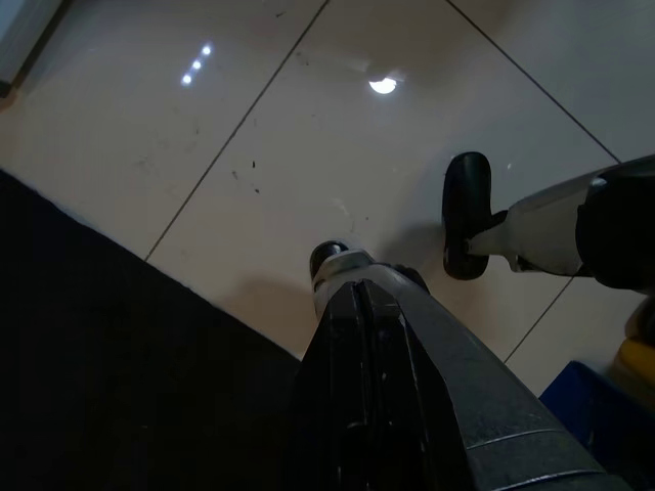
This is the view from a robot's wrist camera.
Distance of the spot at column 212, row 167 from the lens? 24.5 inches.
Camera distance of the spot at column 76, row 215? 24.1 inches.
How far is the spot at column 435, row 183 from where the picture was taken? 25.6 inches.
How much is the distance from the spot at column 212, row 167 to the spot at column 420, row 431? 23.8 inches.
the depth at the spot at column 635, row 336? 27.1 inches.
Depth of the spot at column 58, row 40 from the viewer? 22.6 inches.
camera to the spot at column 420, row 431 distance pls 2.6 inches.
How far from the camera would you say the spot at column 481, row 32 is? 23.7 inches.
